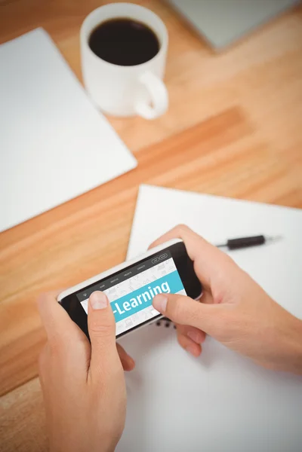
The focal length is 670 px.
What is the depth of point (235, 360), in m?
0.650
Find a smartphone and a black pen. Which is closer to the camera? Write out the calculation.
Smartphone: at (136, 287), depth ≈ 60.3 cm
Black pen: at (248, 242), depth ≈ 67.4 cm
Comparison: 60.3 < 67.4
Closer to the camera: smartphone
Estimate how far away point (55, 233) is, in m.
0.672
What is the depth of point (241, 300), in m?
0.613
